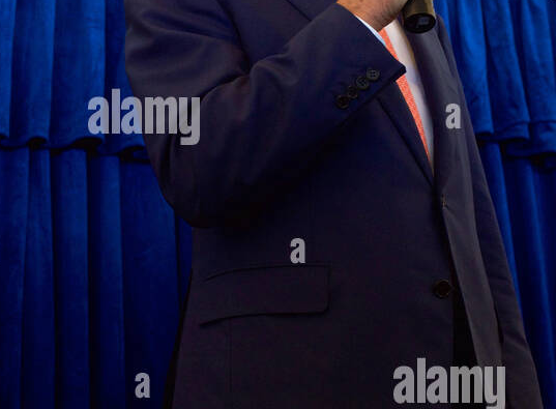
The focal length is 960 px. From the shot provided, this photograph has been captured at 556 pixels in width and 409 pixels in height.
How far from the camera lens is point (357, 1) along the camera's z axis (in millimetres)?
1235

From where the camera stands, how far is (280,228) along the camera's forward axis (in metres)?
1.28

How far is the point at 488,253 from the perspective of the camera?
5.35 feet

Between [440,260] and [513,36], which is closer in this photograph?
[440,260]

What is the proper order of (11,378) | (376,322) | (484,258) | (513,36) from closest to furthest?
(376,322) < (484,258) < (11,378) < (513,36)

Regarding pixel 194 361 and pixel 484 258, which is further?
pixel 484 258

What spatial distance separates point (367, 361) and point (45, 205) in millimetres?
1822

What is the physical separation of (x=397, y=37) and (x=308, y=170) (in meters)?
0.37

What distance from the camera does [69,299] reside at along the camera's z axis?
280 centimetres

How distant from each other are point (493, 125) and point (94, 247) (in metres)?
1.56

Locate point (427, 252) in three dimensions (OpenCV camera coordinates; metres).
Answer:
(0.19, 0.06, 1.29)

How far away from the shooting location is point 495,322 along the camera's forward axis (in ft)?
4.65

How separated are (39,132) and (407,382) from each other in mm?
1867

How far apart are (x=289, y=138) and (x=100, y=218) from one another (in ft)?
6.06

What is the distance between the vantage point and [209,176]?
1.19m

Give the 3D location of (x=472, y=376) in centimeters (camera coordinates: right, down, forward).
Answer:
(24, 22, 128)

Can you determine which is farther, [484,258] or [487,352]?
[484,258]

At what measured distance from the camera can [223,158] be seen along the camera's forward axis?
1.18 meters

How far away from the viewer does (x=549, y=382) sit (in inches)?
137

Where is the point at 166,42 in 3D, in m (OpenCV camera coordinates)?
(-0.15, -0.22, 1.33)

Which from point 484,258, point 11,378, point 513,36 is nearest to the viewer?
point 484,258

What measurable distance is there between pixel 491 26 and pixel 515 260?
89 centimetres

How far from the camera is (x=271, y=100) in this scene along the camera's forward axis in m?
1.17
